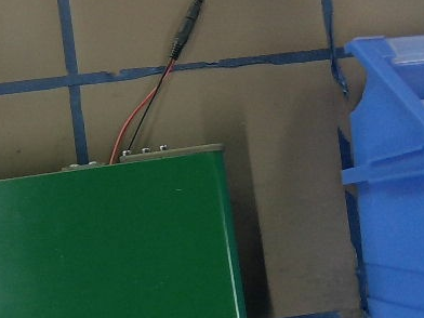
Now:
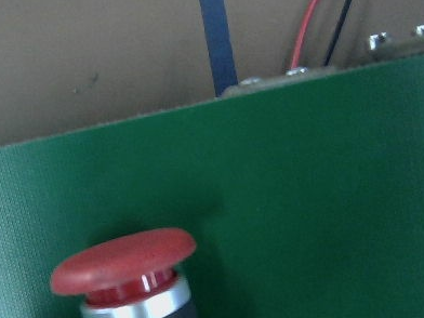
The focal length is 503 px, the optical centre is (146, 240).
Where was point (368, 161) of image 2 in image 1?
[116, 201]
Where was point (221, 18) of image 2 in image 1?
[82, 128]
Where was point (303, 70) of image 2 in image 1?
[95, 162]
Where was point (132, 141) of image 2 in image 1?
[22, 186]
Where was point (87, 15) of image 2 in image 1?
[16, 121]
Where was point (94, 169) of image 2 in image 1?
[6, 196]
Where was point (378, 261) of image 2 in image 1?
[119, 241]
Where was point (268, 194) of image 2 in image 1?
[76, 211]
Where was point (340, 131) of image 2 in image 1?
[106, 188]
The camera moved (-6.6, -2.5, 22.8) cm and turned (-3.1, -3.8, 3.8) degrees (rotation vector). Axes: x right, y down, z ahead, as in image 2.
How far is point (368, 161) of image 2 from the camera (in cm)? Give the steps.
Match in image 1: (116, 201)
Lens distortion: small
Corrected for the turn = (116, 201) rotated by (3.1, 3.8, -3.8) degrees = (146, 175)
Parallax in x = 146 - 368 = -222 px
Pixels from centre = 146 - 146 = 0 px
Depth = (focal length · move right - pixels from centre · move ahead) / parallax = (503 · (-6.6) - 0 · 22.8) / (-222) = (-3319.8 - 0) / (-222) = -3319.8 / (-222) = 15.0 cm
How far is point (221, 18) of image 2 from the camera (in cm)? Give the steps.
Match in image 1: (82, 128)
Lens distortion: small
Corrected for the turn = (82, 128) rotated by (3.1, 3.8, -3.8) degrees = (107, 103)
Parallax in x = 107 - 221 = -114 px
Pixels from centre = 107 - 146 = -39 px
Depth = (focal length · move right - pixels from centre · move ahead) / parallax = (503 · (-6.6) - (-39) · 22.8) / (-114) = (-3319.8 - (-889.2)) / (-114) = -2430.6 / (-114) = 21.3 cm
